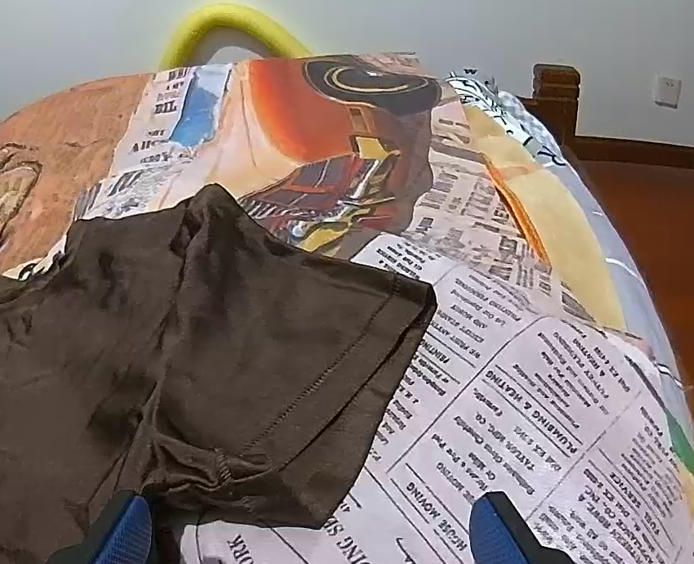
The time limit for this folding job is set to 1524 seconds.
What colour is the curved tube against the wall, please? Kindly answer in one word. Yellow
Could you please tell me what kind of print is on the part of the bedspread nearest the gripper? Newspaper-style printed text
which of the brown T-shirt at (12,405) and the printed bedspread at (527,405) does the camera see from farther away the brown T-shirt
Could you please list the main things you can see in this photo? A dark garment on a printed bedspread, a curved tube, a wooden post, a wall outlet and two gripper fingertips are in view.
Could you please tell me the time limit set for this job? 1524 seconds
